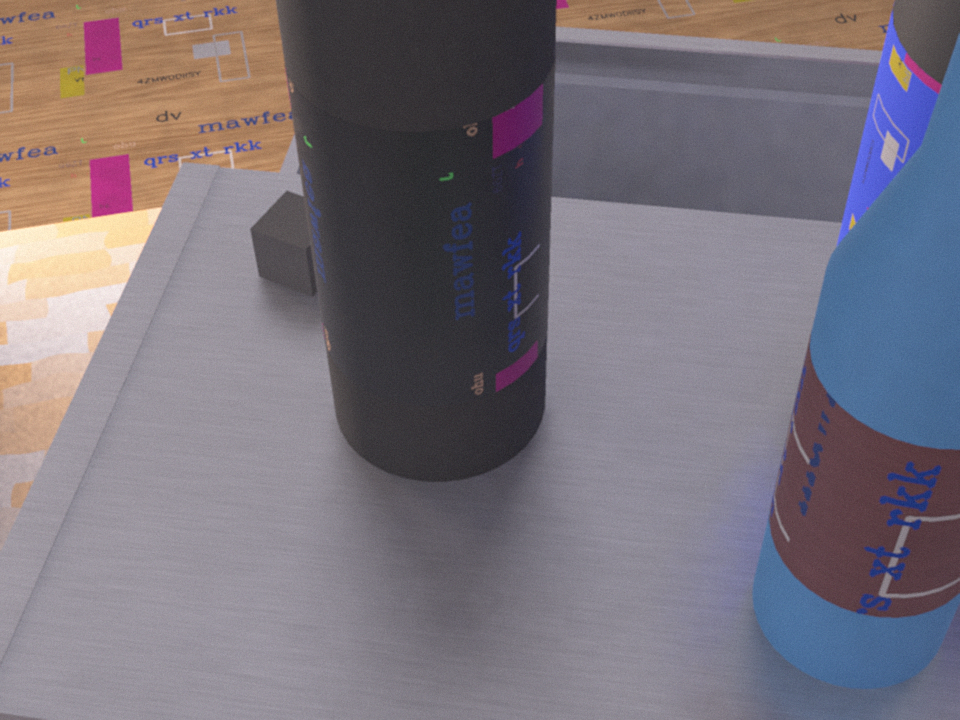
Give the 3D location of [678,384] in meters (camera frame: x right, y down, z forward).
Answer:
(0.072, 0.009, 0.500)

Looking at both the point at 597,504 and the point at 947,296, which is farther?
the point at 597,504

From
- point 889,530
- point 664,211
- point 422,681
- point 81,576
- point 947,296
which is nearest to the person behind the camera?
point 947,296

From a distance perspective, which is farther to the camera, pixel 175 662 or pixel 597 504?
pixel 597 504

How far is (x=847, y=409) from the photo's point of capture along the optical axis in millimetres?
339

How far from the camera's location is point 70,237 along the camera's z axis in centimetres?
114.2

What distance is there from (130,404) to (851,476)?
0.27 metres

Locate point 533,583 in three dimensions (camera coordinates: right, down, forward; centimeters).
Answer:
(1.7, 7.2, 44.4)

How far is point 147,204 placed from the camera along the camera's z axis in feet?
6.86

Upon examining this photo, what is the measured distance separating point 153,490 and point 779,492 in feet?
0.69

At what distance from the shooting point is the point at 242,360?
0.51 meters

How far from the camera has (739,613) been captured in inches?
17.12

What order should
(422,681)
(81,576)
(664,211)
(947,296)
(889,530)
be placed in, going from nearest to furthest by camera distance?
(947,296) < (889,530) < (422,681) < (81,576) < (664,211)

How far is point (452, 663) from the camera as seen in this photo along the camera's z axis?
0.42m

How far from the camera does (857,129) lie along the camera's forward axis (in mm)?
679

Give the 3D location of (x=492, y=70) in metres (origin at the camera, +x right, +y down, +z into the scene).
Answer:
(0.003, -0.074, 0.354)

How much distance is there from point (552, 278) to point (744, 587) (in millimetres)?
153

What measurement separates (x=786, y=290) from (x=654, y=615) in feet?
0.52

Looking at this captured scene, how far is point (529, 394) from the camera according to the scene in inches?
18.25

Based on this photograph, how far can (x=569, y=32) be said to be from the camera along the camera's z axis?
0.68 m

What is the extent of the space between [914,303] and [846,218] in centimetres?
13.0

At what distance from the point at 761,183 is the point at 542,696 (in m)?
0.38

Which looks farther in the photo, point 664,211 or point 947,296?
point 664,211
